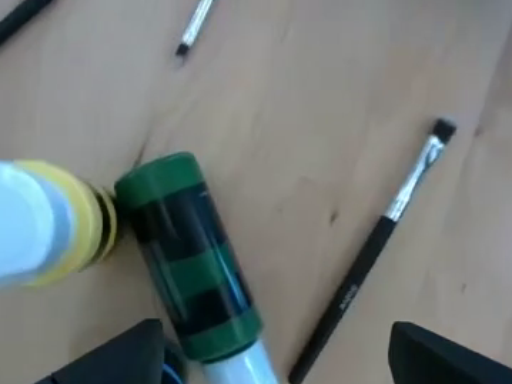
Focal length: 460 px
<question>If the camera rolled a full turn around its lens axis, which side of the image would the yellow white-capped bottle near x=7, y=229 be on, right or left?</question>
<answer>Left.</answer>
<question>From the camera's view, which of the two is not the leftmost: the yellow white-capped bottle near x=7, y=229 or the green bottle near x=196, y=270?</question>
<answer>The green bottle.</answer>
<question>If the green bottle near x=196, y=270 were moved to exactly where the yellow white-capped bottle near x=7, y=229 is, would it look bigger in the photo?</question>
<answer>Yes.</answer>
